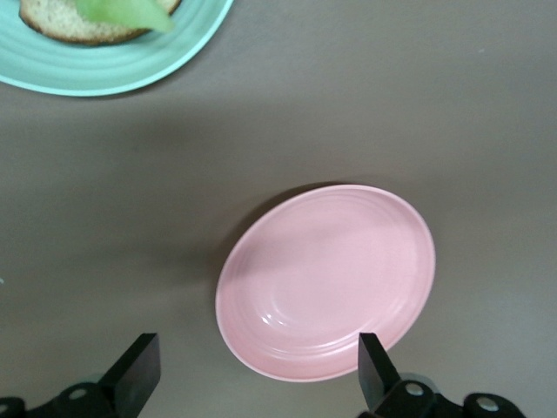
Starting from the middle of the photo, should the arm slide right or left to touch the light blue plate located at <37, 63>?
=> left
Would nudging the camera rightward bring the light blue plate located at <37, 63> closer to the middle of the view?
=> no
